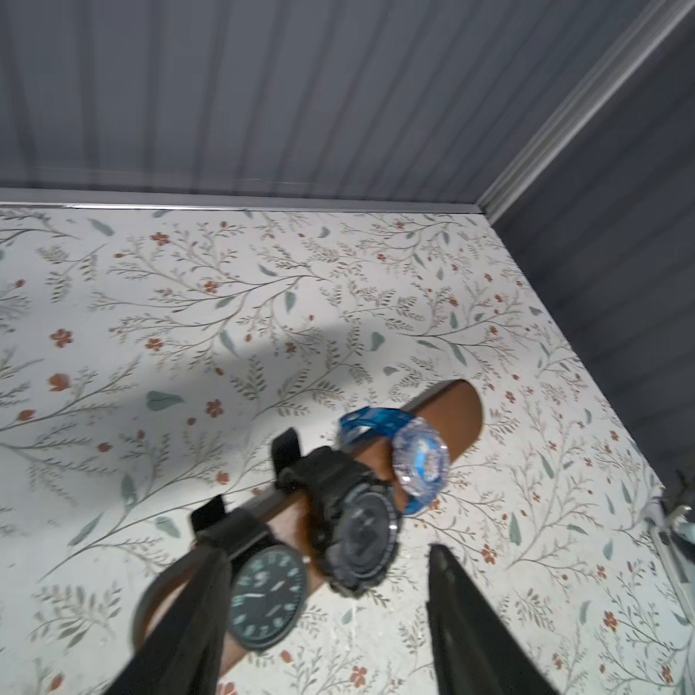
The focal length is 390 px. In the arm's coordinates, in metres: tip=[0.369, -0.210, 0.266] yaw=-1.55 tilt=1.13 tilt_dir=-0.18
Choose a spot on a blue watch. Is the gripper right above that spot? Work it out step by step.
Blue watch: at (420, 457)
Spot straight below the gripper: (238, 597)
Offset right in the image ≈ 0.093 m
Offset up in the image ≈ 0.066 m
Image right, in the arm's axes = (cos(yaw), sin(yaw)) = (cos(-1.55), sin(-1.55)) = (0.021, -1.000)
Image up, in the arm's axes = (-sin(yaw), cos(yaw)) = (1.000, 0.021)
Move = offset right · image right + offset up · image up = 0.093 · (0.021, -1.000) + 0.066 · (1.000, 0.021) = (0.068, -0.092) m
Goal = tip + move = (0.369, -0.210) + (0.068, -0.092) = (0.437, -0.302) m
Length of the move = √(0.068² + (-0.092)²) = 0.114 m
Lined up (within 0.02 m)? 0.114 ≥ 0.02, so no
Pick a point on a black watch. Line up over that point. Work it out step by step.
Black watch: at (354, 510)
Spot straight below the gripper: (238, 597)
Offset right in the image ≈ 0.049 m
Offset up in the image ≈ 0.034 m
Image right, in the arm's axes = (cos(yaw), sin(yaw)) = (cos(-1.55), sin(-1.55)) = (0.021, -1.000)
Image up, in the arm's axes = (-sin(yaw), cos(yaw)) = (1.000, 0.021)
Move = offset right · image right + offset up · image up = 0.049 · (0.021, -1.000) + 0.034 · (1.000, 0.021) = (0.035, -0.048) m
Goal = tip + move = (0.369, -0.210) + (0.035, -0.048) = (0.404, -0.258) m
Length of the move = √(0.035² + (-0.048)²) = 0.059 m
Lined up to begin with (within 0.02 m)? 0.059 ≥ 0.02, so no
